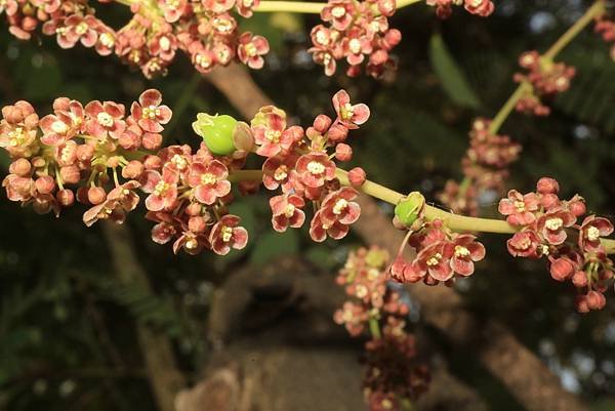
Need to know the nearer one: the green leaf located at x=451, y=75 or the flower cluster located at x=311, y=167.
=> The flower cluster.
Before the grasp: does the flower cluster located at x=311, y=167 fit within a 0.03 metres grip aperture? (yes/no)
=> Yes.
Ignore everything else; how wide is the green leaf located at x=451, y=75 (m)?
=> ~0.007 metres.
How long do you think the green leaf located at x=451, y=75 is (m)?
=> ~0.023 metres.
